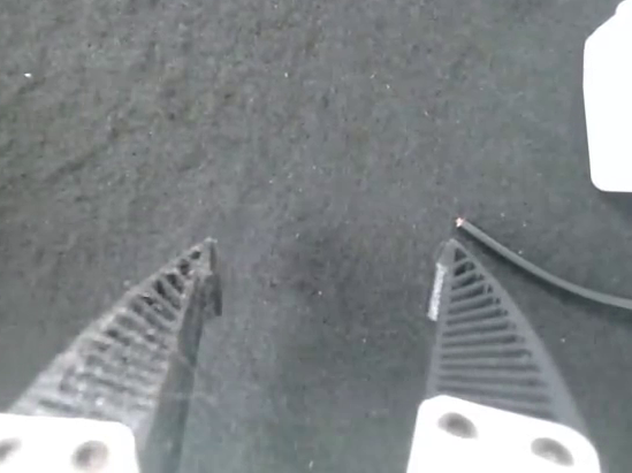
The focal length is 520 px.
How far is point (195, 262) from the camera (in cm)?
12.0
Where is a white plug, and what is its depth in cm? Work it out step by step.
Location: (614, 84)
Opposite edges: (614, 15), (614, 191)
Span in the image = 191 − 15 = 176 px
True span ≈ 5.1 cm
Depth = focal length × true span / span in the image = 520 × 5.1 / 176 = 15.1 cm
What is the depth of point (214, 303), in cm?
12.3
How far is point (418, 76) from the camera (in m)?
0.162
